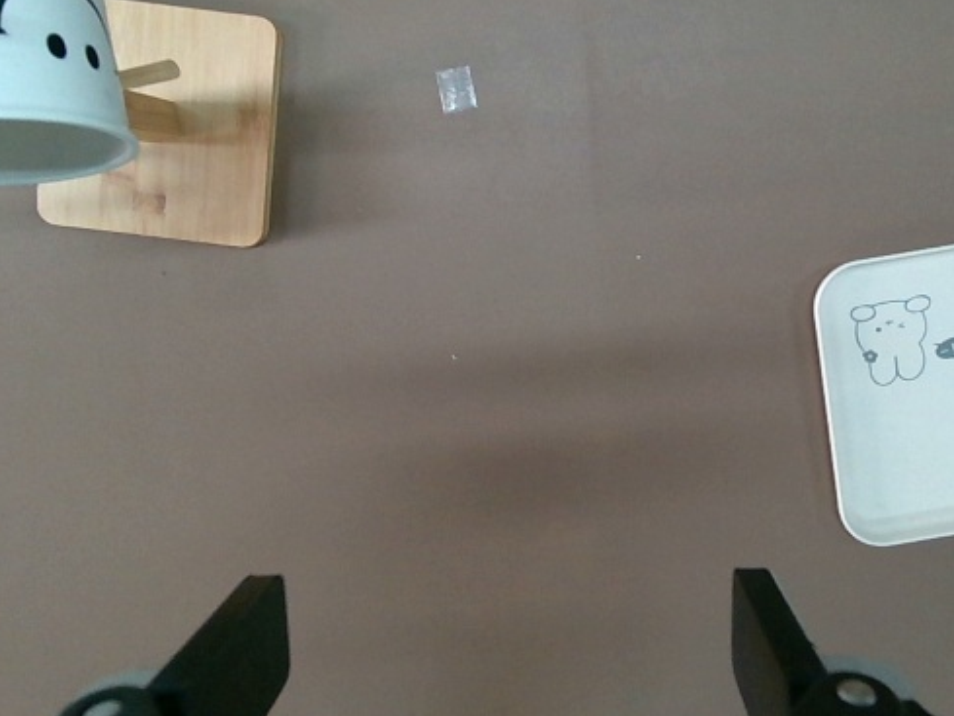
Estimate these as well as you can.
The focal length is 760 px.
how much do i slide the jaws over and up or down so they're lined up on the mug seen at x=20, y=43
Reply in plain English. To center the mug seen at x=20, y=43 on the tool axis, the gripper moves 0.179m to the left and 0.144m up.
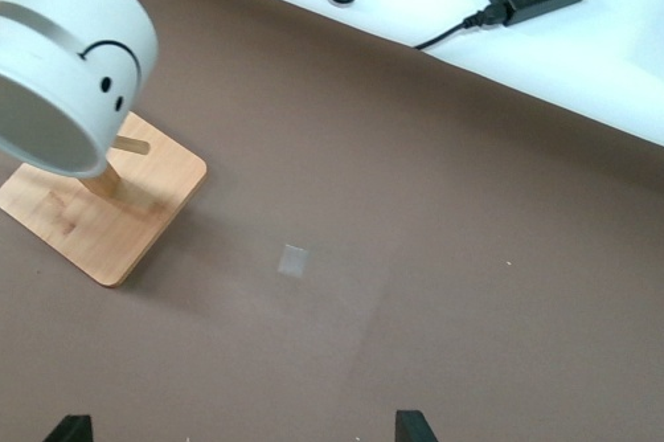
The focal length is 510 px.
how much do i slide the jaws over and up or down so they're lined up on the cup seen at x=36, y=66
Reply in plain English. To center the cup seen at x=36, y=66 on the tool axis, the gripper moves 0.102m to the left and 0.131m up.
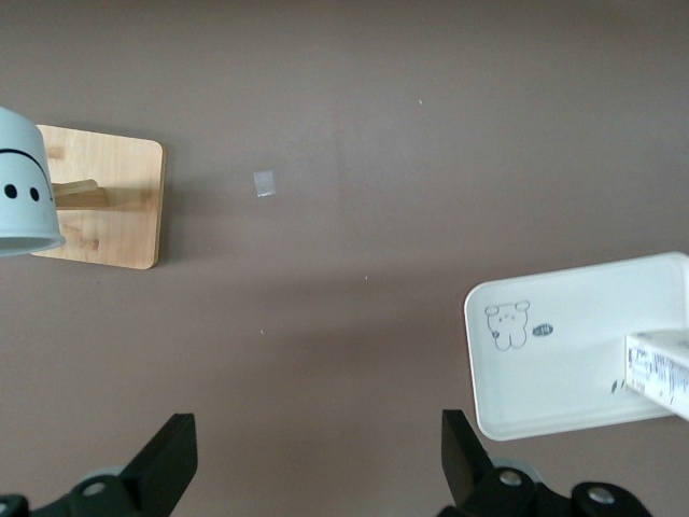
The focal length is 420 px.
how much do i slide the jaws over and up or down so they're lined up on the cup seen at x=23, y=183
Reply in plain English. To center the cup seen at x=23, y=183 on the tool axis, the gripper moves 0.198m to the left and 0.104m up.
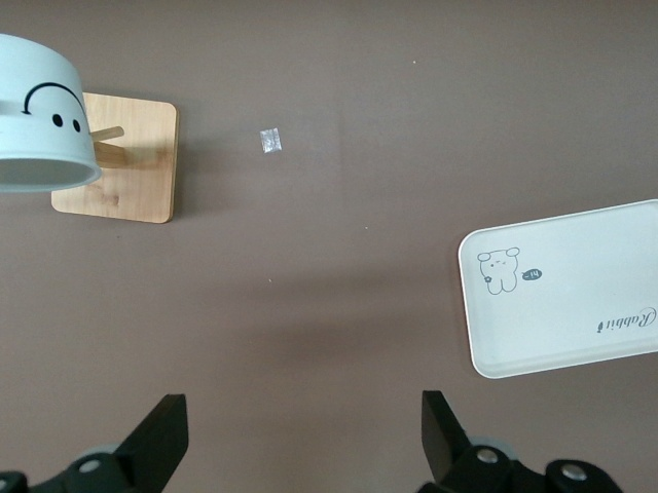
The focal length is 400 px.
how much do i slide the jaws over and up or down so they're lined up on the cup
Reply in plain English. To center the cup on the tool axis, the gripper moves 0.188m to the left and 0.145m up.
